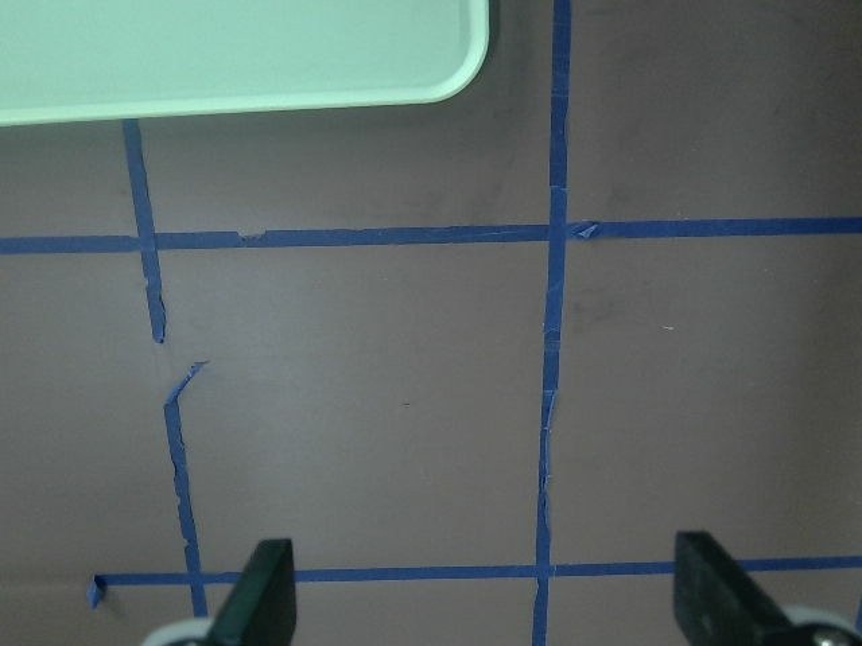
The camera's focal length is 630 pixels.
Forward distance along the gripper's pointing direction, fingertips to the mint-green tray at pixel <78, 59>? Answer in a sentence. In the gripper's forward direction, the gap from the tips to the mint-green tray at pixel <78, 59> measures 199mm.
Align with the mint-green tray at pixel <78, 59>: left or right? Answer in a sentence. The mint-green tray at pixel <78, 59> is positioned to the gripper's left.
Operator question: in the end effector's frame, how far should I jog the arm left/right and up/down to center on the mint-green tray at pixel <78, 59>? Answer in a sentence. To center the mint-green tray at pixel <78, 59> on the tool axis, the gripper moves 209mm left and 184mm up.
